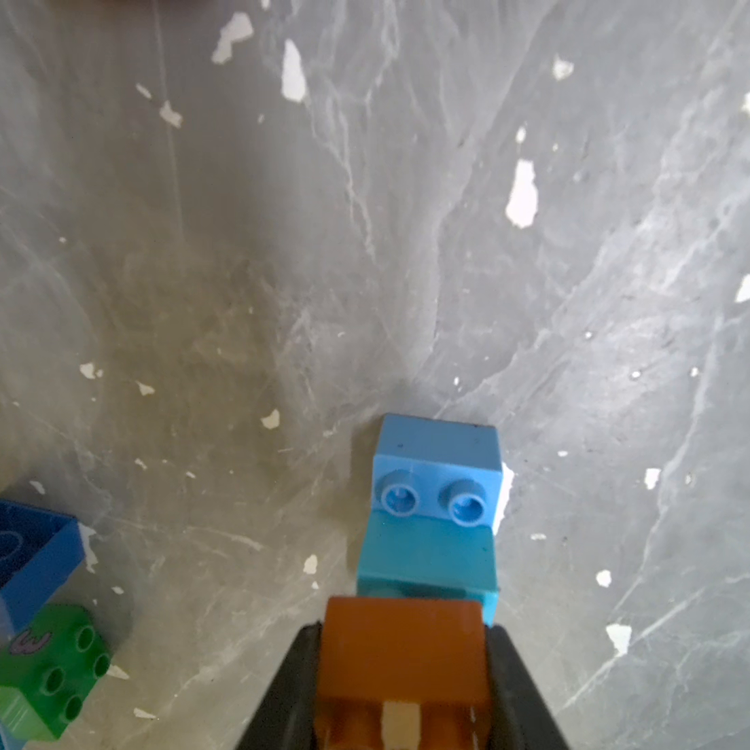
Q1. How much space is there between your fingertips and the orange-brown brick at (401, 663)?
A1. roughly 0.7 in

